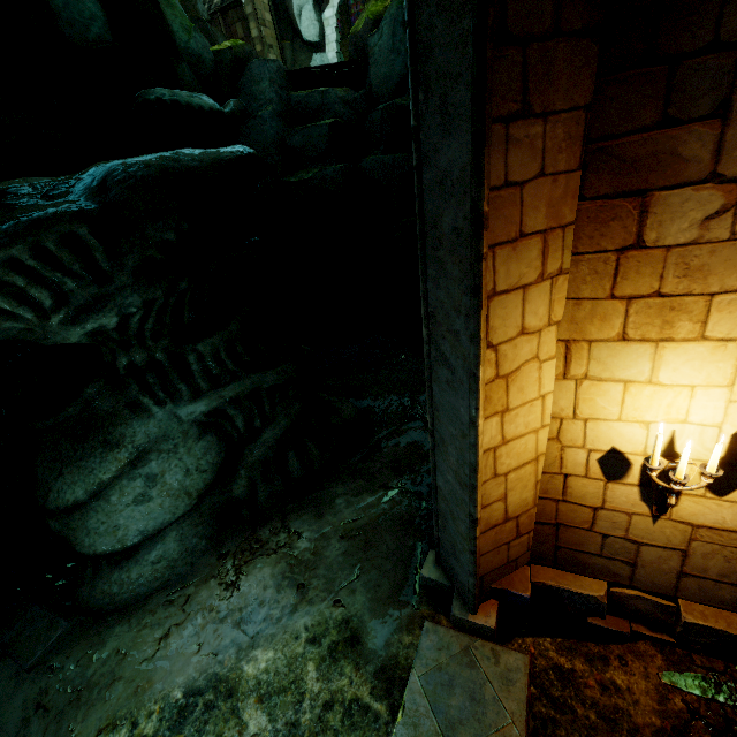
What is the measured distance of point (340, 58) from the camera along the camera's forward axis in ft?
83.3

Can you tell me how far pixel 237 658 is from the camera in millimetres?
4266

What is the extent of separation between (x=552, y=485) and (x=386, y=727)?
110 inches

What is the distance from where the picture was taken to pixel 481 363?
262 cm

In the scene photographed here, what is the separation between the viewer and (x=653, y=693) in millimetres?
3391

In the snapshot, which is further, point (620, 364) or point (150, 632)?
point (150, 632)

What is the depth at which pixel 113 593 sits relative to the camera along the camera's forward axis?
5125mm

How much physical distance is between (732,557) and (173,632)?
6.01m

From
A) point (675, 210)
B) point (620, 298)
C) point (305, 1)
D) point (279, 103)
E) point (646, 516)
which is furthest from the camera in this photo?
point (305, 1)

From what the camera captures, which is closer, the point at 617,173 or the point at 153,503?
the point at 617,173

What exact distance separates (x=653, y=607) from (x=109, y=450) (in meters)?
6.66

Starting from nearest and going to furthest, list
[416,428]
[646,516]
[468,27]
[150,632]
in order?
1. [468,27]
2. [646,516]
3. [150,632]
4. [416,428]

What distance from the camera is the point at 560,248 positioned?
2549 millimetres

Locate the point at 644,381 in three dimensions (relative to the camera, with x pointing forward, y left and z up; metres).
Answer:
(2.79, -2.09, -0.10)

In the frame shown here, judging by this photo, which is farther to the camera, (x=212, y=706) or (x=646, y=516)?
(x=212, y=706)

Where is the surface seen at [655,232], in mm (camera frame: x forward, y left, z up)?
(2363, -1843, 875)

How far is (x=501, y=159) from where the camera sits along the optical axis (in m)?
2.15

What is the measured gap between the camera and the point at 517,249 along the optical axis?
2434mm

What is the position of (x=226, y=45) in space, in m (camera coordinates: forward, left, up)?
(10.23, 3.95, 8.96)

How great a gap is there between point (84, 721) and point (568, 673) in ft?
17.1

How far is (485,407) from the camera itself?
2.89 m

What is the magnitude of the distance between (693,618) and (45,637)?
7.59 m

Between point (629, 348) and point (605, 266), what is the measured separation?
65cm
